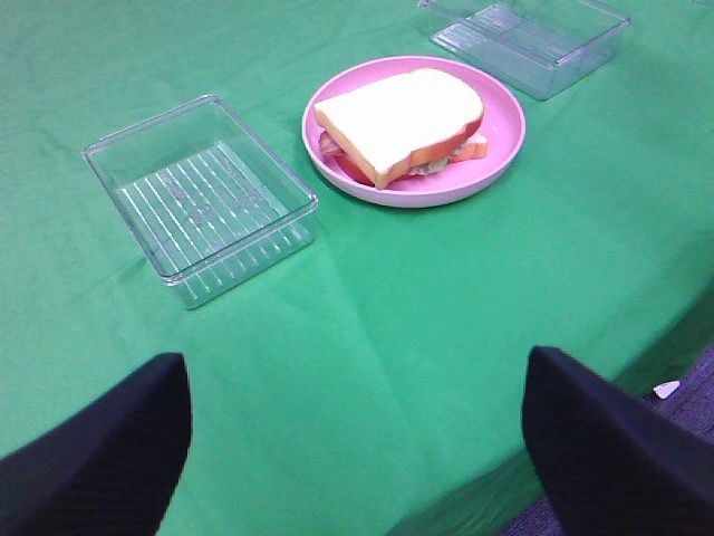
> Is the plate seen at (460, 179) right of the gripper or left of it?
right
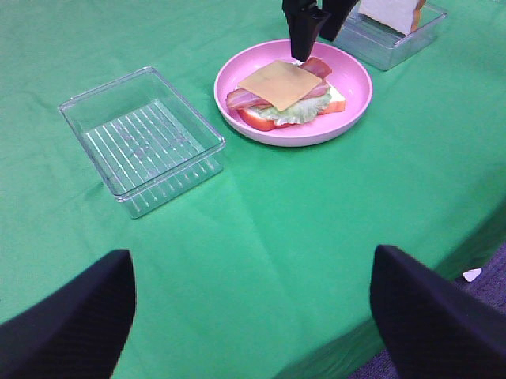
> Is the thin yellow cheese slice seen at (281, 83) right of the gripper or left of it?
right
